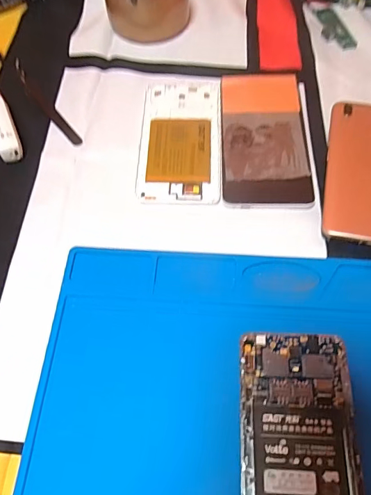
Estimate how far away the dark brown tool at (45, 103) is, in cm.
38.3
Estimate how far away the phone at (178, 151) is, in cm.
36.3
